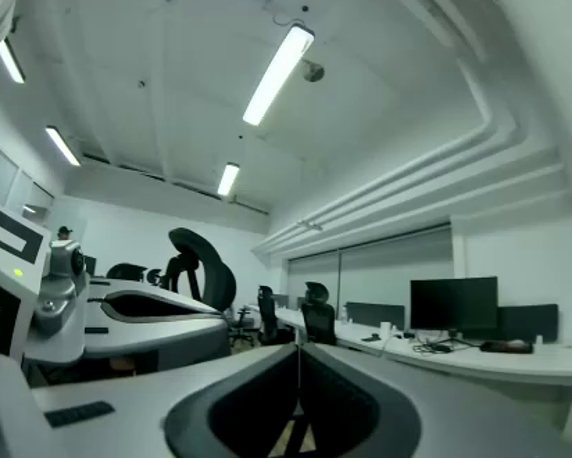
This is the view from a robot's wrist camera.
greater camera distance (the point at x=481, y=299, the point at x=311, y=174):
The point at x=311, y=174
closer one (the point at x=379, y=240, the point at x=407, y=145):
The point at x=407, y=145
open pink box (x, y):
Open pink box not visible
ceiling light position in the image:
x=276, y=75
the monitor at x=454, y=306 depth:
1.10 metres
